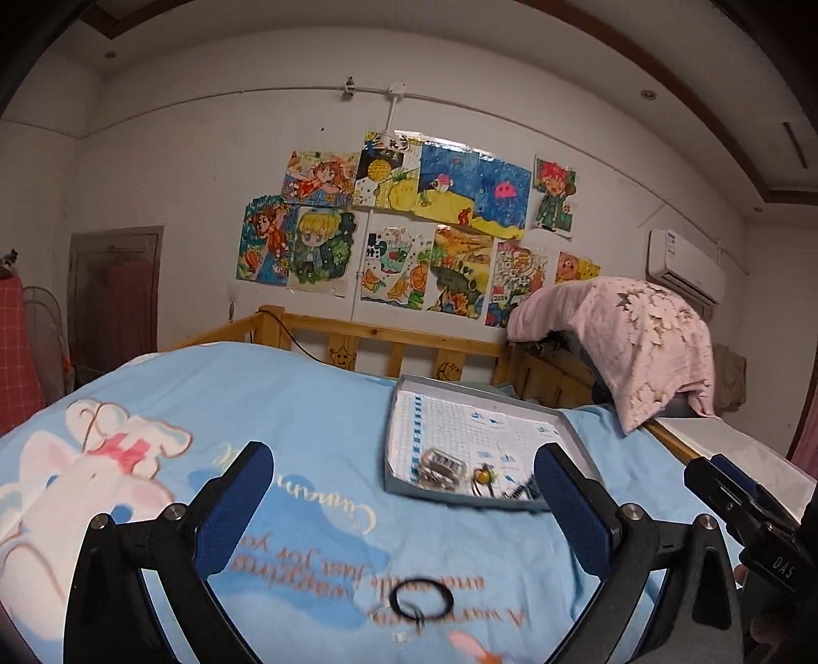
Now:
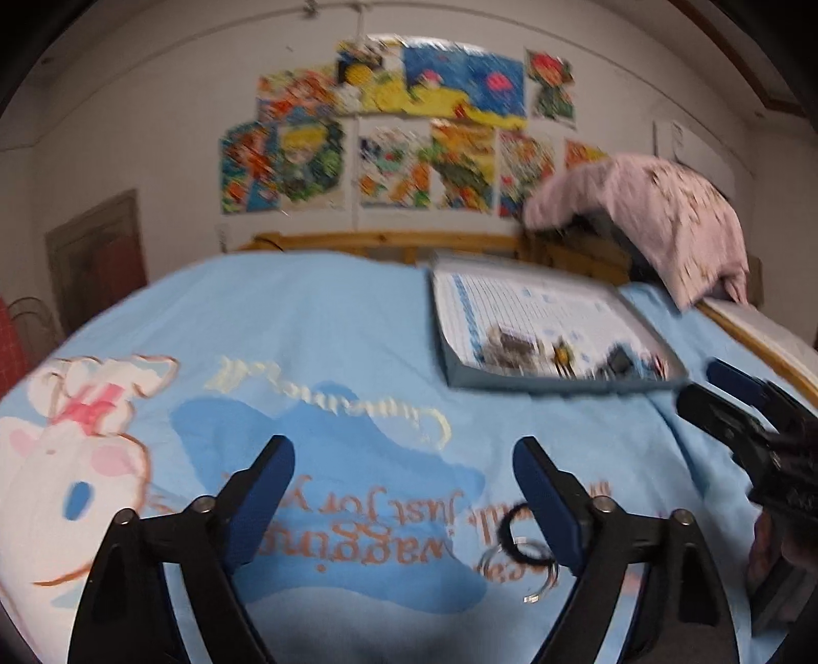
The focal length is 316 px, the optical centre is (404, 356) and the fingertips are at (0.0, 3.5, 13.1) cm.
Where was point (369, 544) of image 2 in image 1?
[300, 579]
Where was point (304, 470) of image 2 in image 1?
[270, 529]
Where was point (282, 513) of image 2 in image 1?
[251, 550]
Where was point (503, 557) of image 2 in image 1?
[388, 610]
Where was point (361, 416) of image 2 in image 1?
[314, 501]
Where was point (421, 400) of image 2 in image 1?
[359, 498]
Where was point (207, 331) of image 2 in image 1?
[215, 416]
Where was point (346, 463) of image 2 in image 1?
[297, 530]
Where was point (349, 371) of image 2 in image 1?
[312, 467]
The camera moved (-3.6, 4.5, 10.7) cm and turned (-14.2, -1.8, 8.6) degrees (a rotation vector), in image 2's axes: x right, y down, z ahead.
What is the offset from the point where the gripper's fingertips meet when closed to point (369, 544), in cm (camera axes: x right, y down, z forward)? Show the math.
Match in image 1: (300, 579)
Lens distortion: too large to triangulate
Depth by eye: about 13.8 cm
Right of the camera: about -1.8 cm
Down from the camera: about 9.5 cm
Offset = (right, down, depth) - fingertips = (-1.8, 9.5, 13.8) - (0.0, 3.5, 13.1) = (-1.8, 6.0, 0.7) cm
Would closing now pinch that exact spot? no
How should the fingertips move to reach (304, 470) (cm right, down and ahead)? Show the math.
Match in image 1: (270, 529)
Lens distortion: too large to triangulate
Depth by eye: about 17.2 cm
Right of the camera: about -5.9 cm
Down from the camera: about 6.7 cm
Offset = (right, down, depth) - fingertips = (-5.9, 6.7, 17.2) - (0.0, 3.5, 13.1) = (-5.9, 3.2, 4.1) cm
Would closing now pinch that exact spot? no
